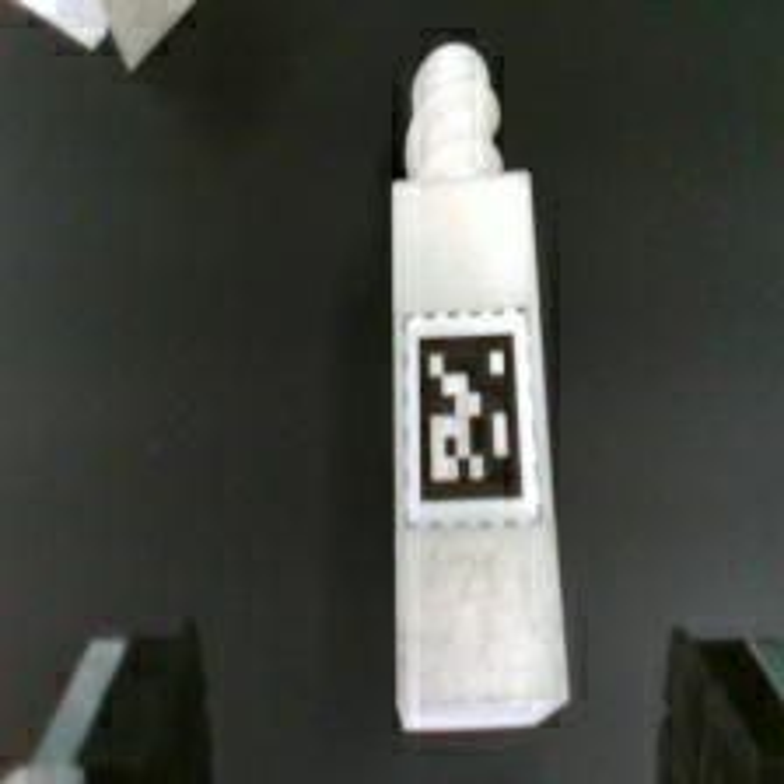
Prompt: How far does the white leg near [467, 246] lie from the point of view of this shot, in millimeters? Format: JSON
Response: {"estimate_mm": 116}

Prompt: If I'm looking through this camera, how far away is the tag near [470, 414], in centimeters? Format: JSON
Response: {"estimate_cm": 10.5}

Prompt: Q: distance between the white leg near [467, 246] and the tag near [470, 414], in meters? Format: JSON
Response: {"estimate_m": 0.022}

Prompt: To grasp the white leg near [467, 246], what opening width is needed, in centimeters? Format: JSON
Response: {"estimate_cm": 2.9}

